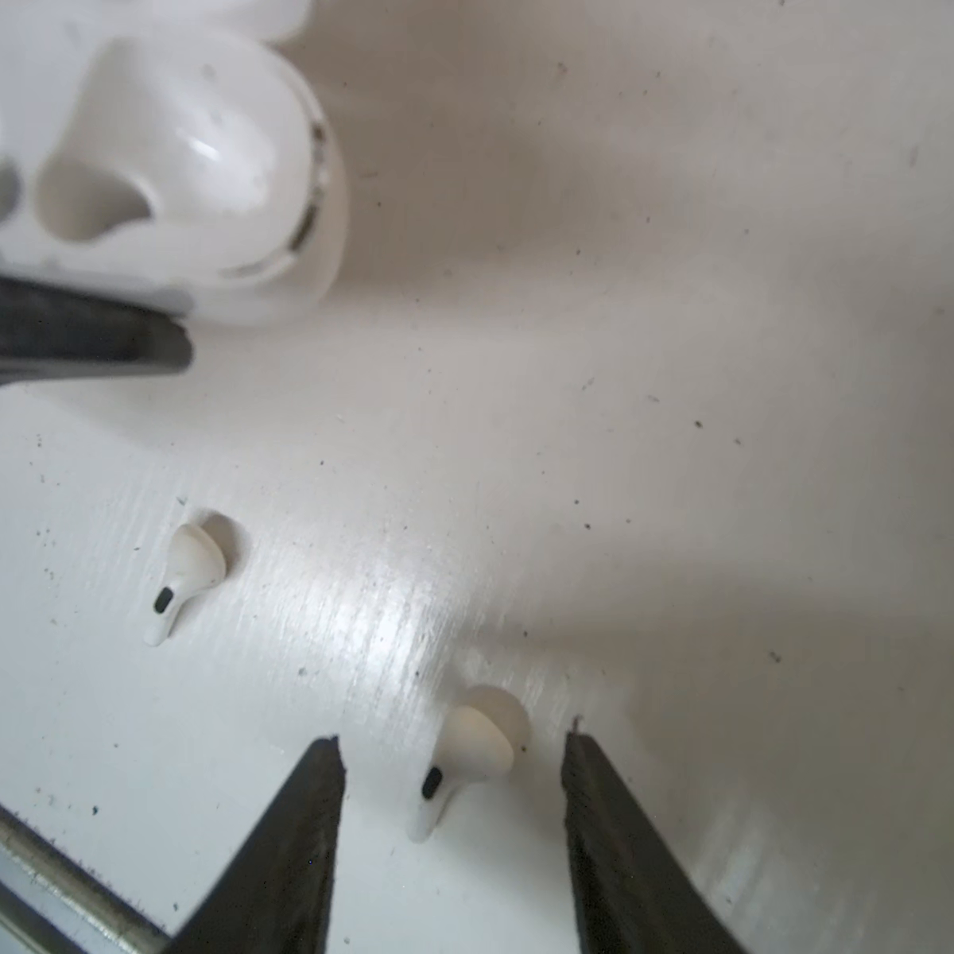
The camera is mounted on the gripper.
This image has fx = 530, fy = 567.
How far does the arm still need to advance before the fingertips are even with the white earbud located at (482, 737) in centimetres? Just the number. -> 2.0
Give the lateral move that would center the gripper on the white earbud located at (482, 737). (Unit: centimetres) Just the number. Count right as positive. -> +0.8
